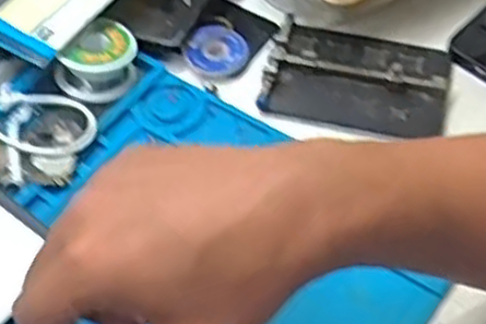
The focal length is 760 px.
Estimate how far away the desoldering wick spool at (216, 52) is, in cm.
55.1
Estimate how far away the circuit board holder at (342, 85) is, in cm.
54.4
